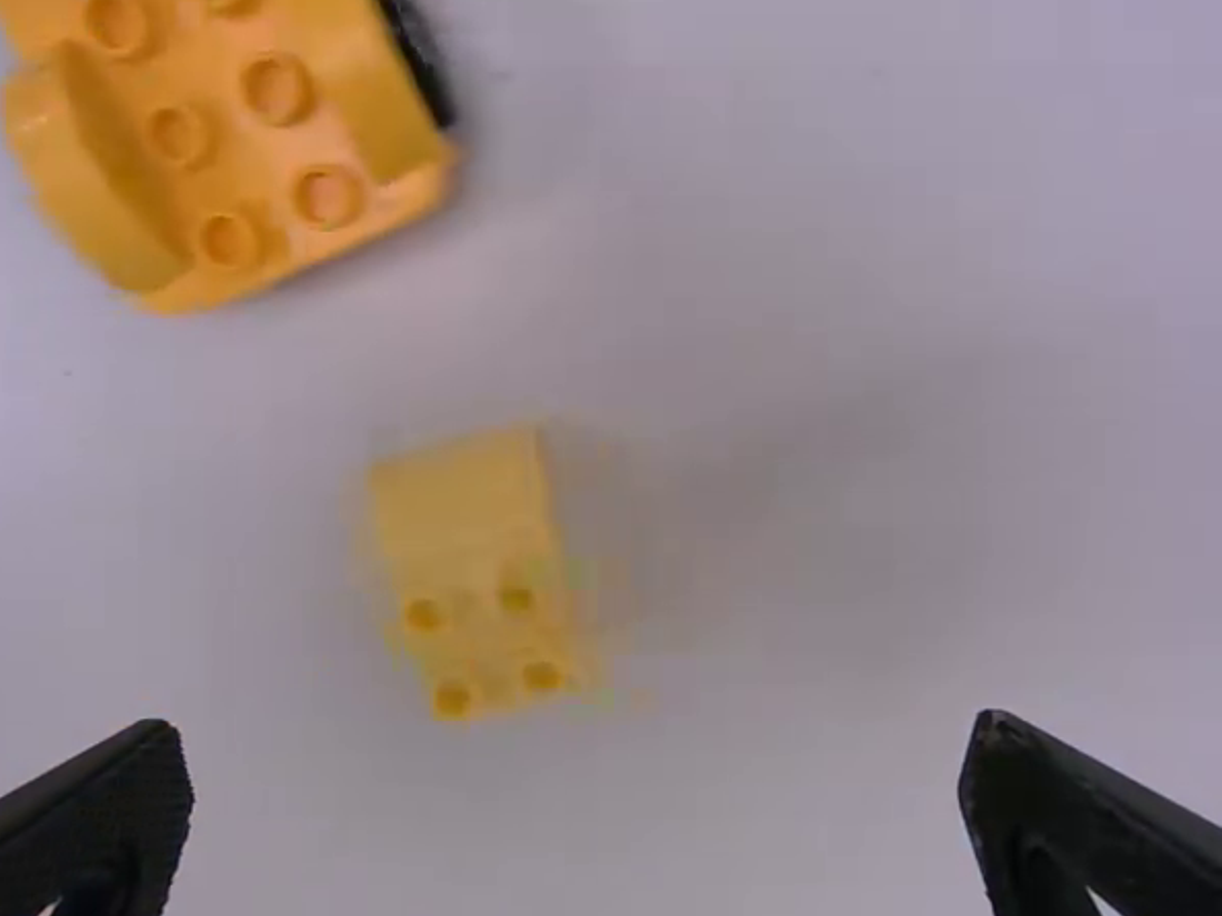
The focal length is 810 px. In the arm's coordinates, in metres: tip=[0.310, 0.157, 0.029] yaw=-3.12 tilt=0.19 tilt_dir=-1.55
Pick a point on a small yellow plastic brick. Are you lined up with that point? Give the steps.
Small yellow plastic brick: at (467, 569)
Where the gripper would land: (573, 596)
Gap right in the picture ≈ -0.018 m
Gap up in the picture ≈ 0.005 m
Picture right, in the arm's axes = (cos(yaw), sin(yaw)) = (cos(-3.12), sin(-3.12)) = (-1.000, -0.022)
Picture up, in the arm's axes = (-sin(yaw), cos(yaw)) = (0.022, -1.000)
Move = gap right × picture right + gap up × picture up = -0.018 × (-1.000, -0.022) + 0.005 × (0.022, -1.000) = (0.018, -0.005) m
Goal = tip + move = (0.310, 0.157) + (0.018, -0.005) = (0.328, 0.152) m
Length of the move = √(0.018² + (-0.005)²) = 0.019 m
Lined up (within 0.02 m)? 0.019 < 0.02, so yes
